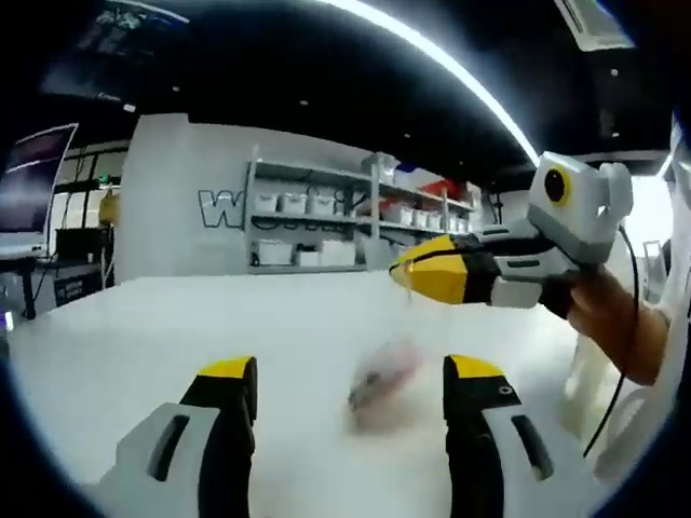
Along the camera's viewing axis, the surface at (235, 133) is 245 centimetres out.
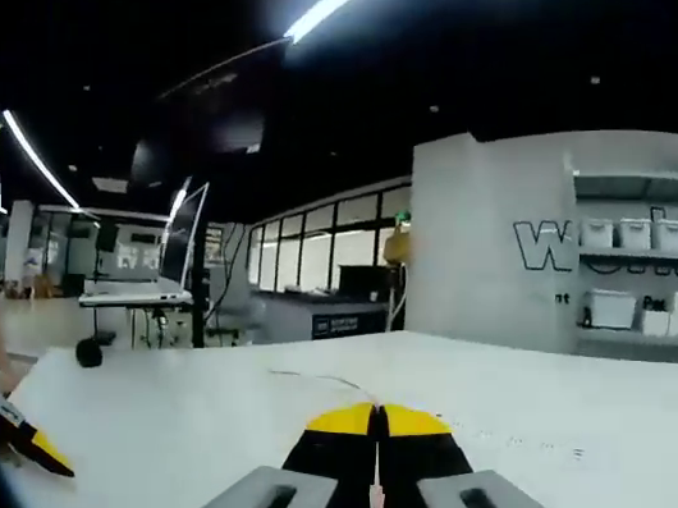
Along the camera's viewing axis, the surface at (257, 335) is 254 centimetres out.
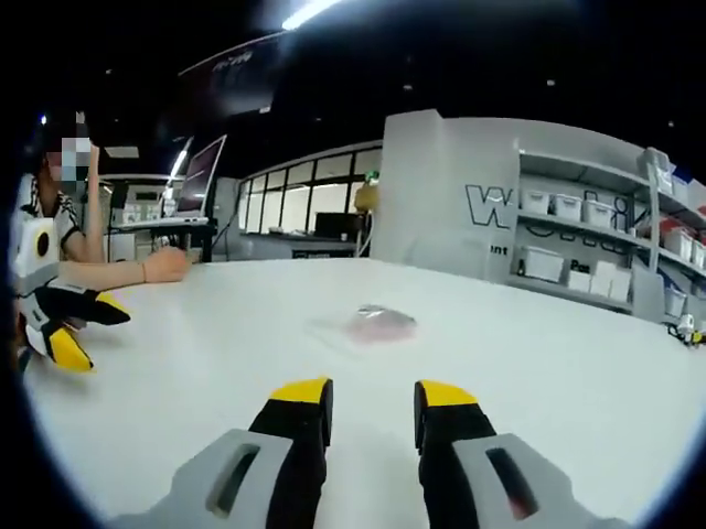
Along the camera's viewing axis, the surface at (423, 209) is 262 centimetres out.
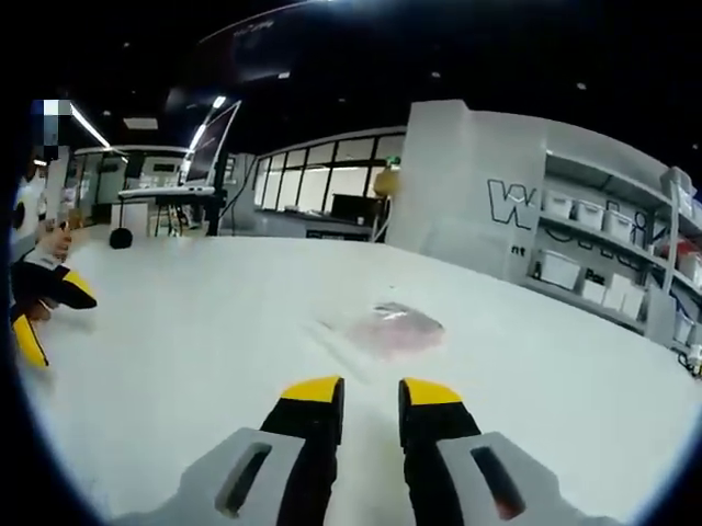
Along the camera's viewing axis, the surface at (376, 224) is 275 centimetres out.
